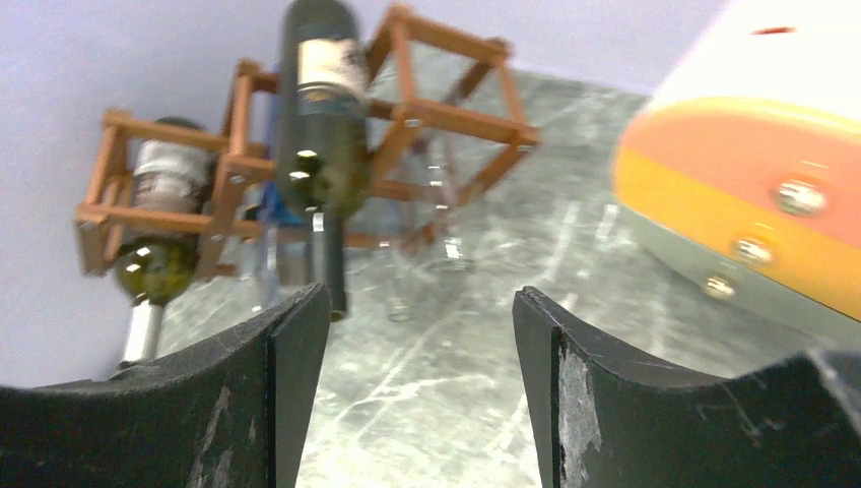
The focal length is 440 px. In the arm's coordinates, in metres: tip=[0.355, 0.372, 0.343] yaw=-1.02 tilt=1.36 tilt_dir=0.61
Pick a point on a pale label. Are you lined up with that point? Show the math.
Pale label: at (331, 63)
Spot straight below the gripper: (527, 412)
Offset right in the picture ≈ -0.107 m
Offset up in the picture ≈ 0.239 m
Picture right, in the arm's axes = (cos(yaw), sin(yaw)) = (cos(-1.02), sin(-1.02)) = (0.523, -0.852)
Picture up, in the arm's axes = (-sin(yaw), cos(yaw)) = (0.852, 0.523)
Move = offset right × picture right + offset up × picture up = -0.107 × (0.523, -0.852) + 0.239 × (0.852, 0.523) = (0.148, 0.216) m
Target = tip + move = (0.355, 0.372) + (0.148, 0.216) = (0.503, 0.588) m
Length of the move = √(0.148² + 0.216²) = 0.262 m
Lined up (within 0.02 m)? 0.262 ≥ 0.02, so no
